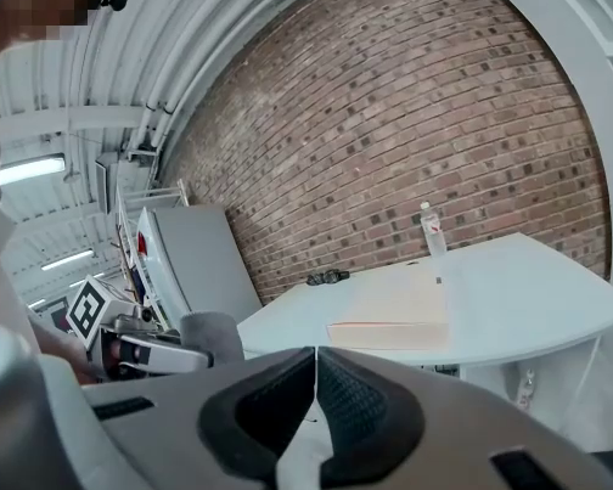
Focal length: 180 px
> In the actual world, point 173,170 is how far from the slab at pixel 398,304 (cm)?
255.0 centimetres
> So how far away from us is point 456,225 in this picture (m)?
0.642 metres
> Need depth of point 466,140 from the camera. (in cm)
54.3 centimetres
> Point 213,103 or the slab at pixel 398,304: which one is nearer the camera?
The slab at pixel 398,304
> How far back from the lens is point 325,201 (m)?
0.956 metres
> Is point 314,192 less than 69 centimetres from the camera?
No
